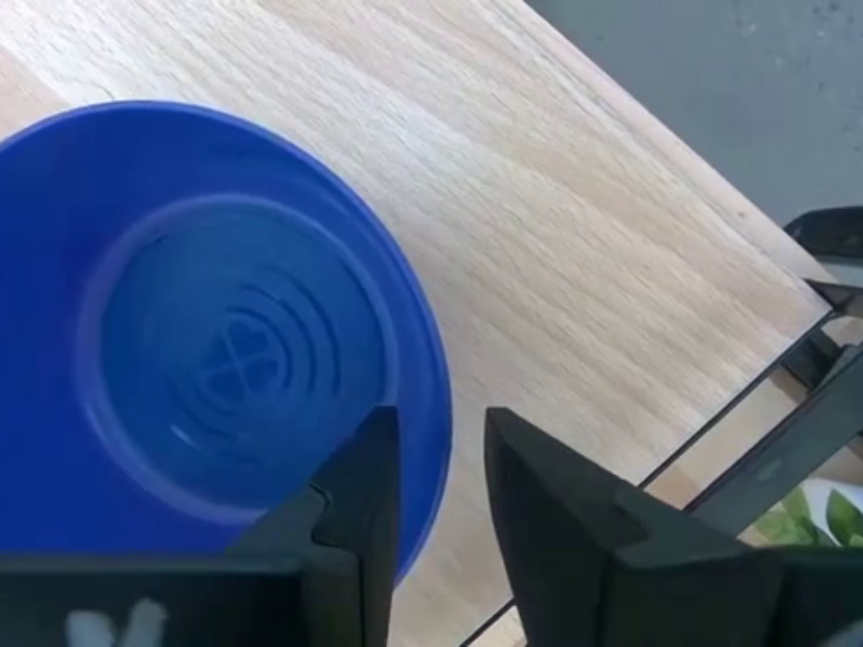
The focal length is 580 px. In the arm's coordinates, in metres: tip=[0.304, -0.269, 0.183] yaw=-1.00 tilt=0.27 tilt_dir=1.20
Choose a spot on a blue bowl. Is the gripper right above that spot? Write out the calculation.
Blue bowl: pixel (164, 322)
Going straight down, the gripper lands at: (453, 374)
Gap right in the image ≈ -0.076 m
Gap up in the image ≈ 0.013 m
Image right, in the arm's axes = (cos(yaw), sin(yaw)) = (cos(-1.00), sin(-1.00)) = (0.540, -0.841)
Image up, in the arm's axes = (-sin(yaw), cos(yaw)) = (0.841, 0.540)
Move = gap right × image right + gap up × image up = -0.076 × (0.540, -0.841) + 0.013 × (0.841, 0.540) = (-0.030, 0.071) m
Target = tip + move = (0.304, -0.269) + (-0.030, 0.071) = (0.274, -0.198) m
Length of the move = √((-0.030)² + 0.071²) = 0.077 m
Lined up (within 0.02 m)? 0.077 ≥ 0.02, so no
